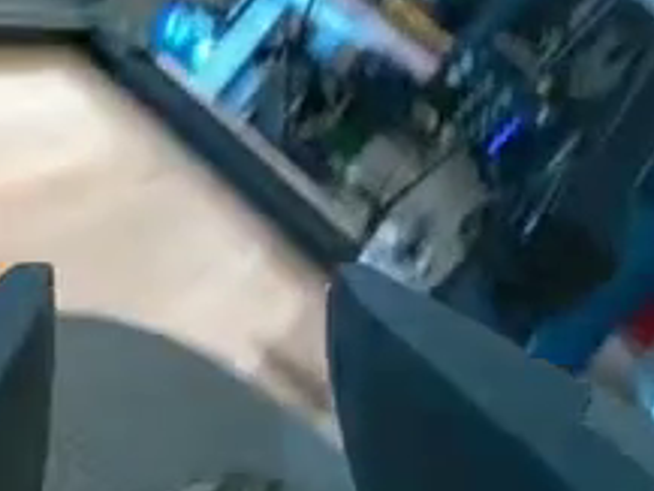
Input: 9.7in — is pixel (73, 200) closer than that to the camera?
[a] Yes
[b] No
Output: b
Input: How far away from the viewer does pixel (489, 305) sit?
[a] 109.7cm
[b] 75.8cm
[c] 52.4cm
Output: b
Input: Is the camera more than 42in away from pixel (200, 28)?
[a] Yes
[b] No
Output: a
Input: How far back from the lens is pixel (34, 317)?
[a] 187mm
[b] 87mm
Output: b
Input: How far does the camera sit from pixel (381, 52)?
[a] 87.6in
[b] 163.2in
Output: a
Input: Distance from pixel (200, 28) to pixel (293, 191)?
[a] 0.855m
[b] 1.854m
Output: b
